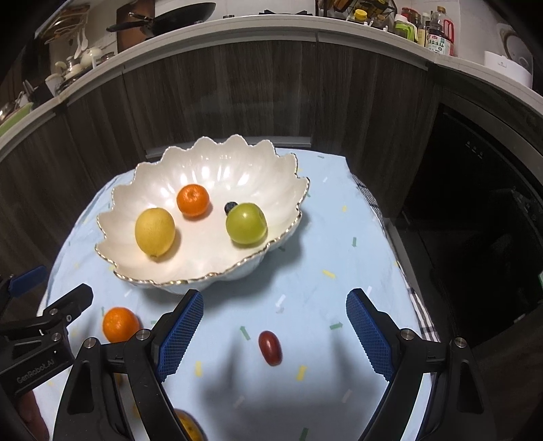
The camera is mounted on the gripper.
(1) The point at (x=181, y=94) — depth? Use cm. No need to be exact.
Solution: approx. 47 cm
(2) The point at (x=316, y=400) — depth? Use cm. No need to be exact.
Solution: approx. 14 cm
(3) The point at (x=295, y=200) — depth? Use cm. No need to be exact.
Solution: approx. 24 cm
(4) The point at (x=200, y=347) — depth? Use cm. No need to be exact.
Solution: approx. 17 cm
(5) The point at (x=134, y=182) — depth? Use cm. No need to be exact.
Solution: approx. 27 cm
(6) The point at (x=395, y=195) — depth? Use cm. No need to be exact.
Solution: approx. 72 cm
